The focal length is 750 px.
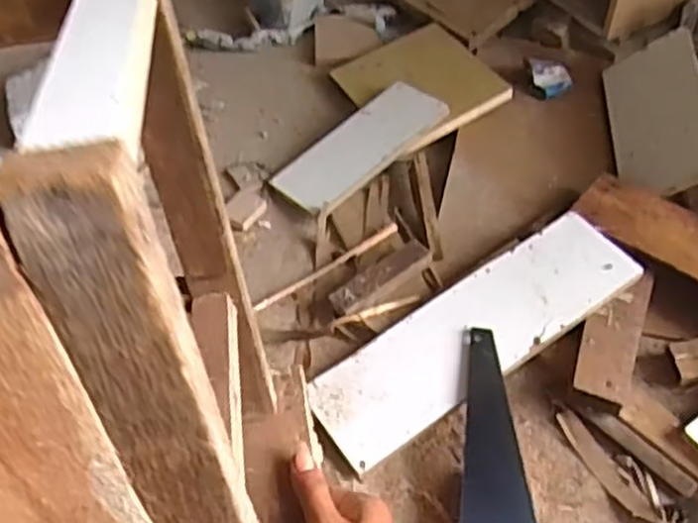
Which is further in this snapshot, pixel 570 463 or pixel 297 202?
pixel 297 202

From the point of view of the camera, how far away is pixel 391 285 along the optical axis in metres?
0.909

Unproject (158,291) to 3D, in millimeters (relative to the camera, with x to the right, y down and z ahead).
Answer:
(-57, 9, 224)

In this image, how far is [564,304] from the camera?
85.6 cm

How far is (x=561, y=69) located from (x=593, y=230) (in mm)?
355

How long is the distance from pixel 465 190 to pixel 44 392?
836 mm

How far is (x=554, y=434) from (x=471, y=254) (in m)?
0.256

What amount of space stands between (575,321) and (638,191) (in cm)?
24.6

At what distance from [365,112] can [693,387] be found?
58.0 cm

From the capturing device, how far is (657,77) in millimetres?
1066

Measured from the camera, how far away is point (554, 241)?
0.906 m

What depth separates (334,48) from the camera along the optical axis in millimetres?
1247

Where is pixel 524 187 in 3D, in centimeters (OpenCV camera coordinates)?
(23.9, -10.0, 101.6)

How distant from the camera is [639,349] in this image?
2.841 feet

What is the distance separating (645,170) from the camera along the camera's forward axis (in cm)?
102.2

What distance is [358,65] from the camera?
1208 millimetres

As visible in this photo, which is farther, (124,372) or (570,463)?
(570,463)

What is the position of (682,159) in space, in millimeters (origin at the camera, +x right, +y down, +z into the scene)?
(436, -133, 977)

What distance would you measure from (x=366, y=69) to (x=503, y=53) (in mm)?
238

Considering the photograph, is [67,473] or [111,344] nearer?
[111,344]

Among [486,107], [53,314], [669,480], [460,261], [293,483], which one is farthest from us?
[486,107]

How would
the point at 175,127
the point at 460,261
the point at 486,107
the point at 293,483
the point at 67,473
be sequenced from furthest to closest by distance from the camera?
the point at 486,107, the point at 460,261, the point at 293,483, the point at 175,127, the point at 67,473

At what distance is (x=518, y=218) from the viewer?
985 millimetres
